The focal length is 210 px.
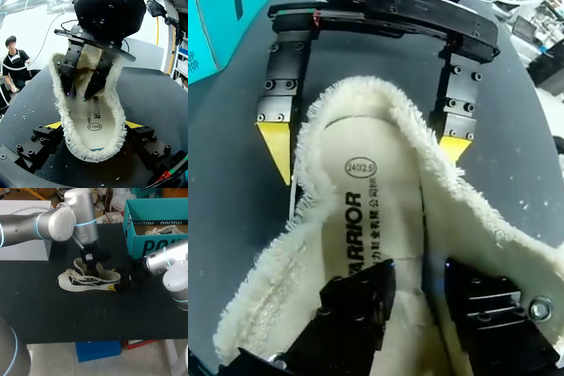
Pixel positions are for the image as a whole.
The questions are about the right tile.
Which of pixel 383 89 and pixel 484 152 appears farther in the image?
pixel 484 152

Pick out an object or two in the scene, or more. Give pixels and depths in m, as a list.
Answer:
- insole (380, 223): 0.108 m

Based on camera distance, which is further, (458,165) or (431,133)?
(458,165)

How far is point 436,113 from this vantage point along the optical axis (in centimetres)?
10.8

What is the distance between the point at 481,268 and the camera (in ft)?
0.263

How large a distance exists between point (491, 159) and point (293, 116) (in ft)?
0.512

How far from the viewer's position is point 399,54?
0.163m

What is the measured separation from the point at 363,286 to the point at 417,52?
200mm

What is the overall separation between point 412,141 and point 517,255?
0.073 meters

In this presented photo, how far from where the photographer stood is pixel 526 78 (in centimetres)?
20.9

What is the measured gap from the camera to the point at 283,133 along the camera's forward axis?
0.095m

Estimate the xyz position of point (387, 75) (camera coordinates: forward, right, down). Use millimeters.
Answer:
(155, 6, -94)

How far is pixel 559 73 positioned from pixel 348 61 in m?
2.108

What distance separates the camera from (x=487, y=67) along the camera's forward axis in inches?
7.43

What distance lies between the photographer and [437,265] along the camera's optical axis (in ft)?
0.344

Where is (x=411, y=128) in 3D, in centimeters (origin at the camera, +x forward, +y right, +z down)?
(10.0, 1.7, -3.0)

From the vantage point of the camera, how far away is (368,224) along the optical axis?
108 mm

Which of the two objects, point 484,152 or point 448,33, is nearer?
point 448,33
